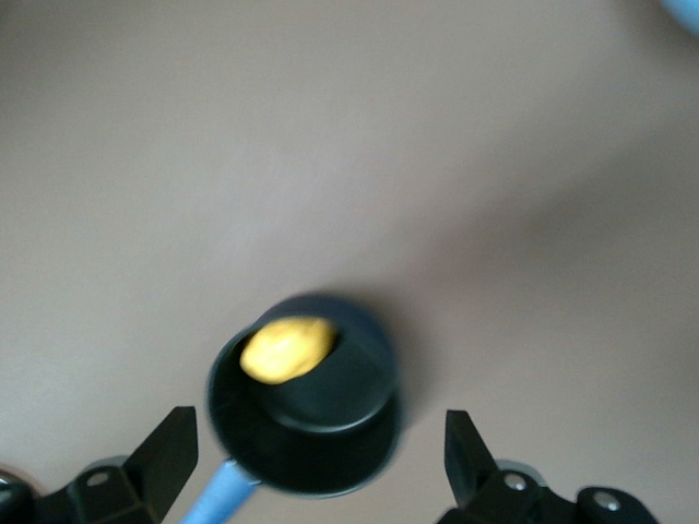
[request] Which has the larger distance to the camera, the pot at column 317, row 431 or the surface at column 607, row 134?
[reply] the pot at column 317, row 431
[request] What's the distance from my viewpoint to the surface at column 643, row 140 (centimeters)?
[reply] approx. 35.0 centimeters
[request] Which is at a greater distance from the camera, the surface at column 188, row 432 or the surface at column 565, row 393?
[reply] the surface at column 565, row 393
